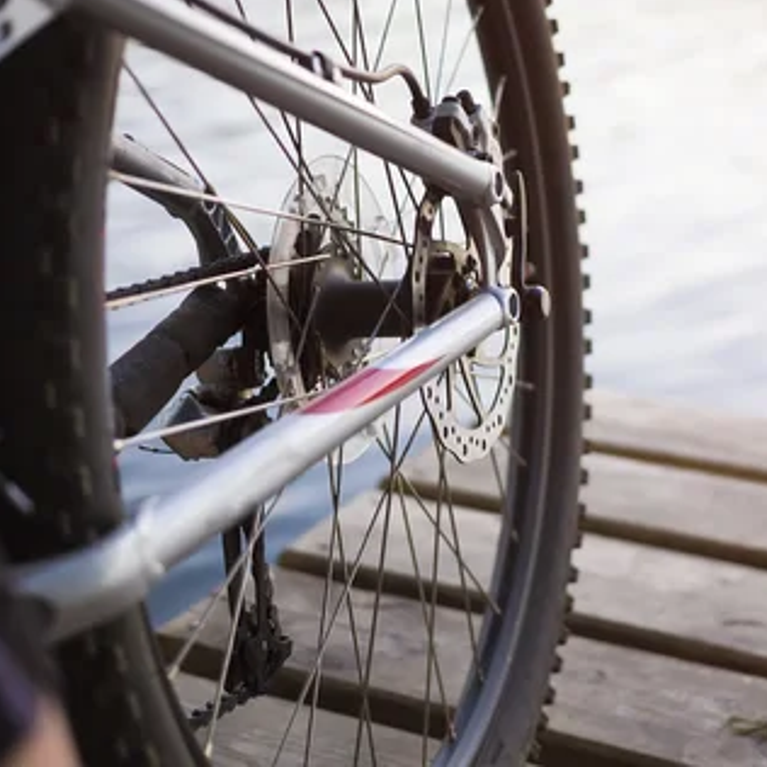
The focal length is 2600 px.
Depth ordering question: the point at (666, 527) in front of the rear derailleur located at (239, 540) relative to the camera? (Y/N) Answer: N
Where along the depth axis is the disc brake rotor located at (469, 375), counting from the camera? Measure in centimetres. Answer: 152.4 cm
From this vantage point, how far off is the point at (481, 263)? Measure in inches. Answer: 59.1 in
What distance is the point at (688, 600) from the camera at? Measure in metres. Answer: 1.923 m
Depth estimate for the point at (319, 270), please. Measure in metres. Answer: 1.479 m
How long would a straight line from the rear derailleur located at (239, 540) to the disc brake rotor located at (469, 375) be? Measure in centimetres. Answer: 17.0 cm
